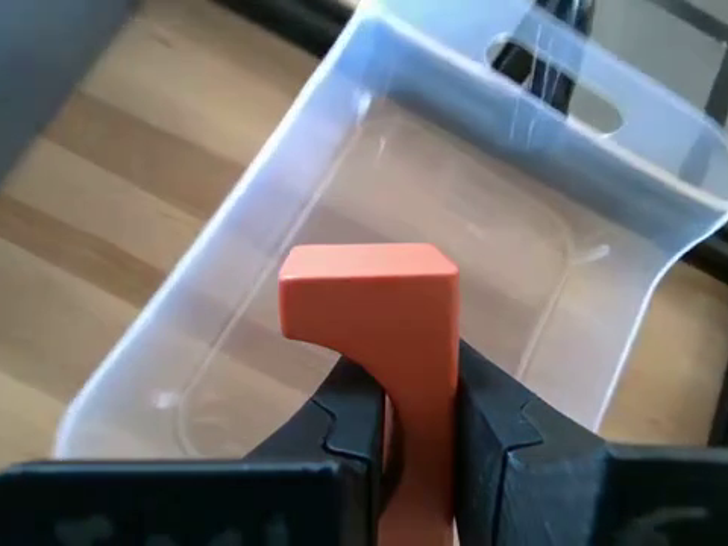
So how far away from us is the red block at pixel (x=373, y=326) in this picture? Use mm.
80mm
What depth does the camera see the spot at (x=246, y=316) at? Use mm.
205mm
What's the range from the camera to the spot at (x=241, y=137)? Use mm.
222mm
